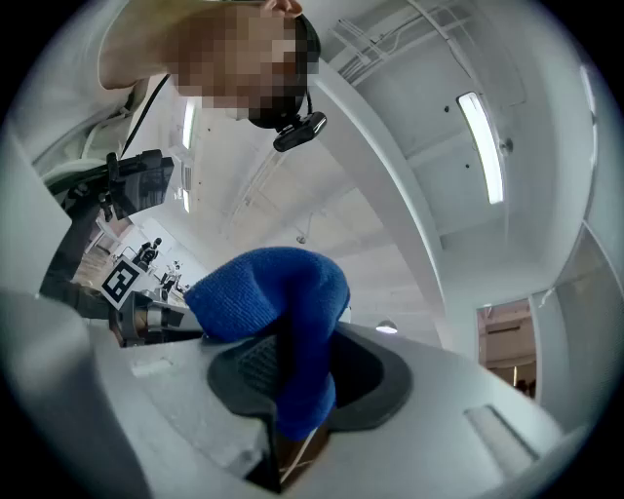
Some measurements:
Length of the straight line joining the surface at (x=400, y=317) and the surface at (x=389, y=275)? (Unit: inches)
I'd say 72.8 inches.
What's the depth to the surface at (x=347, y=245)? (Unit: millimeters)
About 3406 millimeters from the camera.
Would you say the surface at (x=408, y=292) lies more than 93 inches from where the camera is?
Yep.
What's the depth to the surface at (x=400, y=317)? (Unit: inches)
I'd say 159.5 inches.
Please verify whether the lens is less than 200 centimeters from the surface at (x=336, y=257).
Nope.
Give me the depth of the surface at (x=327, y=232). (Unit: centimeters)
About 336.5 centimeters.
